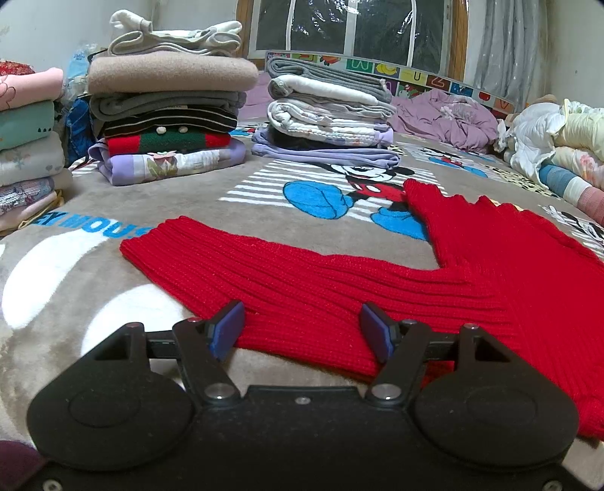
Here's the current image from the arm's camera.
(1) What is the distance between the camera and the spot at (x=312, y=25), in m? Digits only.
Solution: 1.376
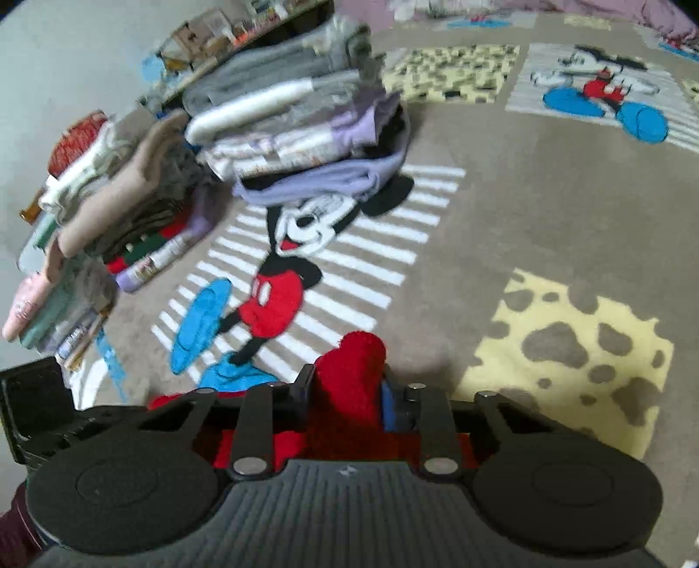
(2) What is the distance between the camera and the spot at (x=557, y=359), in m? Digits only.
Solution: 0.177
